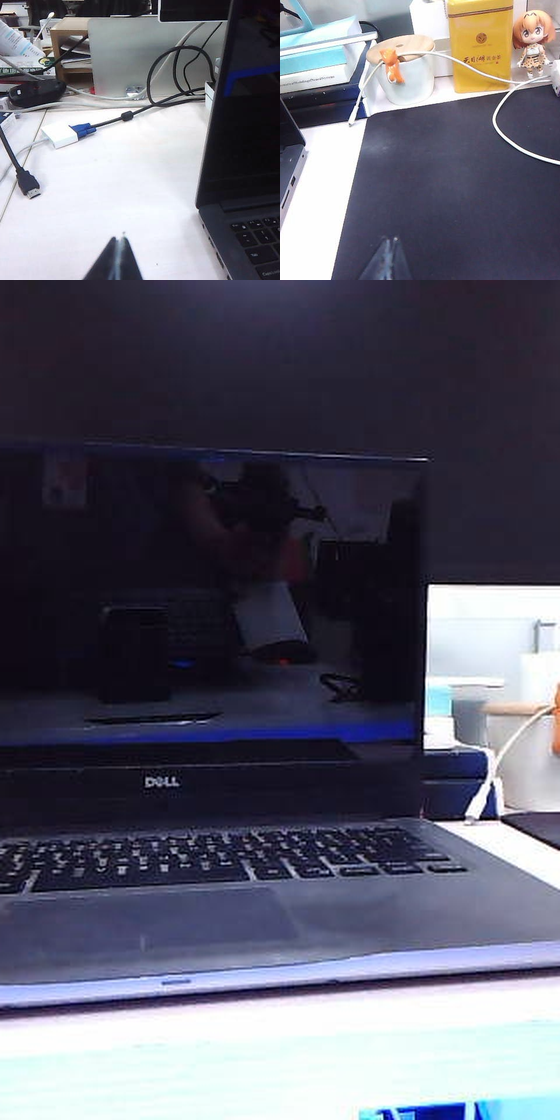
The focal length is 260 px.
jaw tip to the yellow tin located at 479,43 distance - 13.1 in
